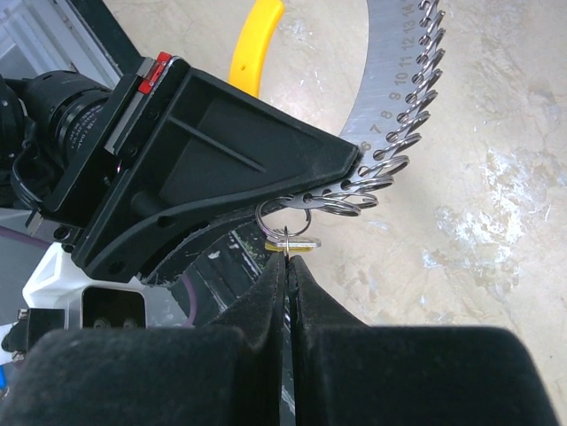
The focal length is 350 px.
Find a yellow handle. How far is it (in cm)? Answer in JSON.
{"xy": [249, 57], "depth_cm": 16.3}
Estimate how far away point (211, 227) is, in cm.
16.2
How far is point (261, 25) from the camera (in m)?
0.165
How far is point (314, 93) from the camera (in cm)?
41.9
